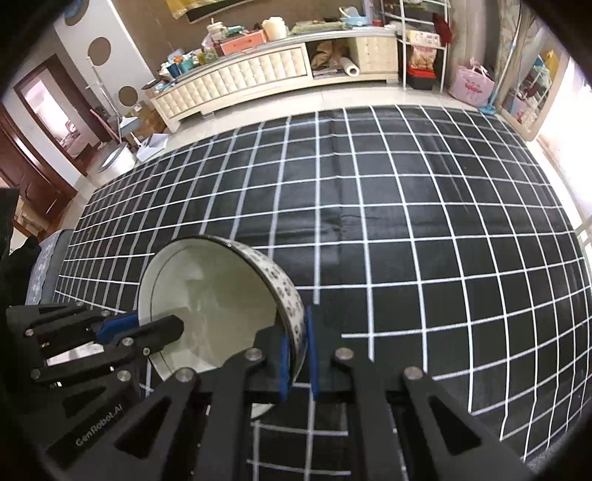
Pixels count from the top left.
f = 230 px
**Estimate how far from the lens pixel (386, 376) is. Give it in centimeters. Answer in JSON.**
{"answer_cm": 6.6}

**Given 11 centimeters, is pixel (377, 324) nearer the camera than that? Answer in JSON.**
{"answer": false}

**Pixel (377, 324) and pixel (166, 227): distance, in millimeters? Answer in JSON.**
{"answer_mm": 311}

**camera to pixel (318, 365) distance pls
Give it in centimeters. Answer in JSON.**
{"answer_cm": 7.4}

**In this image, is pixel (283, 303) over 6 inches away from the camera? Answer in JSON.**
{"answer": false}

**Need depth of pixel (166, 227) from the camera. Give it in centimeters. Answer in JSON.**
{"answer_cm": 30.2}

